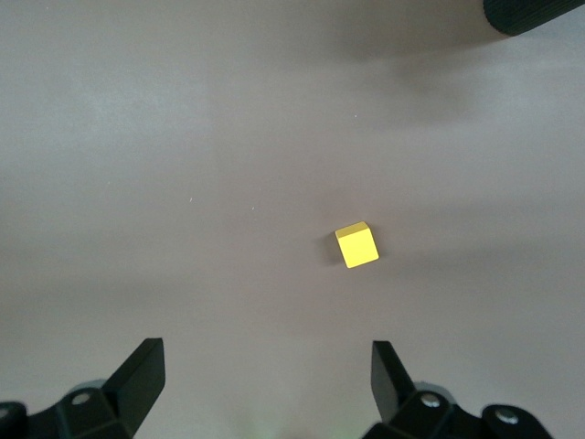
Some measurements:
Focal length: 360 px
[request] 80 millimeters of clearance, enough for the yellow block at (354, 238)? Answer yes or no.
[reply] yes
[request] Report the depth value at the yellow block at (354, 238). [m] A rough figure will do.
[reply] 0.52
